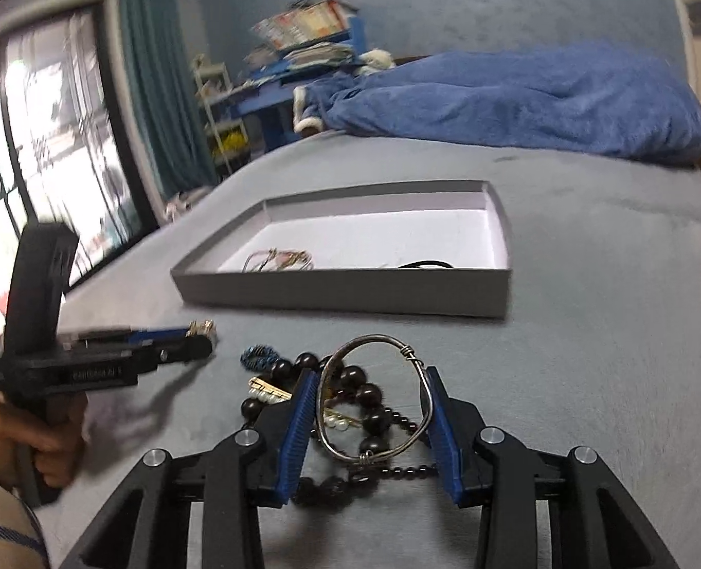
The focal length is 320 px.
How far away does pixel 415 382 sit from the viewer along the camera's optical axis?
165mm

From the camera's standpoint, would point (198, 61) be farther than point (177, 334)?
Yes

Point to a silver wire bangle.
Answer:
(376,342)

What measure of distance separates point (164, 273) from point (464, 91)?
93.7cm

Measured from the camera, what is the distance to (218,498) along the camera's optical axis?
0.051 m

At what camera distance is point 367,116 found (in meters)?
0.943

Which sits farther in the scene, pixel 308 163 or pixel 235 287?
pixel 308 163

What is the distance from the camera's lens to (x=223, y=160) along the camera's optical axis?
205.2 centimetres

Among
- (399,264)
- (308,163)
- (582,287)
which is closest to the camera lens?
(582,287)

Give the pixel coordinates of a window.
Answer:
[36, 169]

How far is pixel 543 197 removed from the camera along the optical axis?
359 mm

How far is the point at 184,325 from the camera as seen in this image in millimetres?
256

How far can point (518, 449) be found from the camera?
0.063 metres

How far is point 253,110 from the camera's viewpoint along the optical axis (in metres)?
1.524

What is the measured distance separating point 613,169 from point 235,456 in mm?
766

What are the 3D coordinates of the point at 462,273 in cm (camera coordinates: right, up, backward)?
(6.6, 0.7, -17.9)

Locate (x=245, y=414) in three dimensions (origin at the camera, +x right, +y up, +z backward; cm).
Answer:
(-5.7, -6.8, -15.2)

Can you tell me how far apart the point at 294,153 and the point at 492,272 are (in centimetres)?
76.5

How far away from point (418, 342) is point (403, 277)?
0.041m
